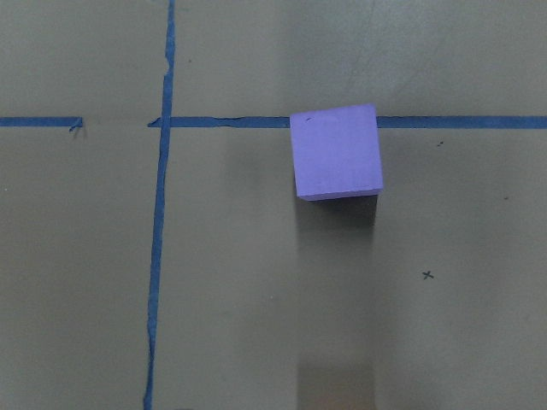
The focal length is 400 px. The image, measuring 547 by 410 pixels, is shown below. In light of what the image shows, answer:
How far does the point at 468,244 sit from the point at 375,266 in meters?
0.074

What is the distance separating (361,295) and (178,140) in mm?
214

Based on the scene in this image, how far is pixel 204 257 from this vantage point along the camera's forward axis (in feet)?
1.167

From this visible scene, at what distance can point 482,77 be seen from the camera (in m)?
0.316

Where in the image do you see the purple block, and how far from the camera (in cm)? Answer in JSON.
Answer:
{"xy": [336, 151], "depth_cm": 27.7}

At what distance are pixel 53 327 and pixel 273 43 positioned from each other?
1.118ft

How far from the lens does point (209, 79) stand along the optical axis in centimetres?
36.2

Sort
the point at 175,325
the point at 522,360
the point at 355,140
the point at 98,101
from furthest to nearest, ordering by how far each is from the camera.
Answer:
the point at 98,101
the point at 175,325
the point at 522,360
the point at 355,140

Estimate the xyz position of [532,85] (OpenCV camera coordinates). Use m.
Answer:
(0.203, -0.093, 0.309)

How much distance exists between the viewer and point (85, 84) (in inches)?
15.31

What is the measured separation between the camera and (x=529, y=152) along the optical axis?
307mm

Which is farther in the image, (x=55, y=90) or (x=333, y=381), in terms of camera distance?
(x=55, y=90)

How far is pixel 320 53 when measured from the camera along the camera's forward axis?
1.125 feet

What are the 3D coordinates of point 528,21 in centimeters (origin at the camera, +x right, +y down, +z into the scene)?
(20.1, -14.4, 31.1)

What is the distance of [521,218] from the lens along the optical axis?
0.306 meters

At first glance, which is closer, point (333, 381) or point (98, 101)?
point (333, 381)

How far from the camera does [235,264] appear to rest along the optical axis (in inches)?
13.77

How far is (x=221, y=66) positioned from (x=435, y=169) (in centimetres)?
20.7
